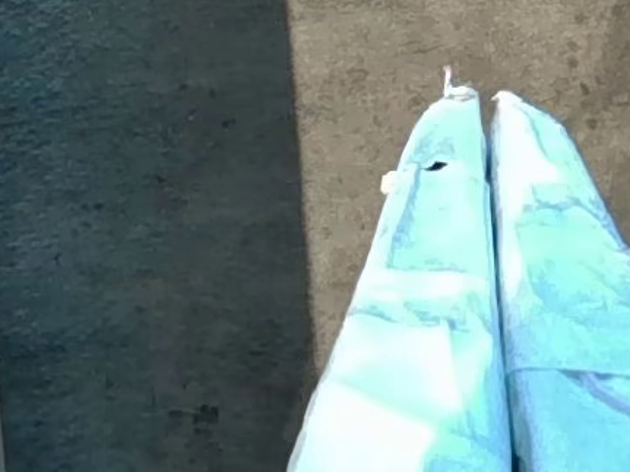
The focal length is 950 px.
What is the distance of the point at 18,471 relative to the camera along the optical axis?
0.60m

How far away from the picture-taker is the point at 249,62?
0.56m

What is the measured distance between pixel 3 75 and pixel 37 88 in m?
0.02

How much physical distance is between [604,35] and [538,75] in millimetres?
45

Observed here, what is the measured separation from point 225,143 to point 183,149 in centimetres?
2.5

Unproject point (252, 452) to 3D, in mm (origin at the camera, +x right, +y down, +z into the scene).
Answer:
(-36, 128, 582)

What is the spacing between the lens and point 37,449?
0.59 metres

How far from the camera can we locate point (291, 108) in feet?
1.84

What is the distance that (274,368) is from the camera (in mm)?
576

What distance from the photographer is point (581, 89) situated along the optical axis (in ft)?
1.77

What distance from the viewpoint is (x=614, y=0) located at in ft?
1.75

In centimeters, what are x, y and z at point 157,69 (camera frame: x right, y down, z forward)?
(-9.2, -9.9, 56.5)

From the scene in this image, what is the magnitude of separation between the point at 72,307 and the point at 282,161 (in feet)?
0.50

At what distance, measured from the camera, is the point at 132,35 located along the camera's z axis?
565 mm

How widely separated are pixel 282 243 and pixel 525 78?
0.17 metres

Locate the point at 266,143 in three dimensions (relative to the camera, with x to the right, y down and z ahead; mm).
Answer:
(-28, -55, 563)

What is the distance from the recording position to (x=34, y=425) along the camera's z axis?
59.4 centimetres

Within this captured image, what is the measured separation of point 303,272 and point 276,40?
0.14m
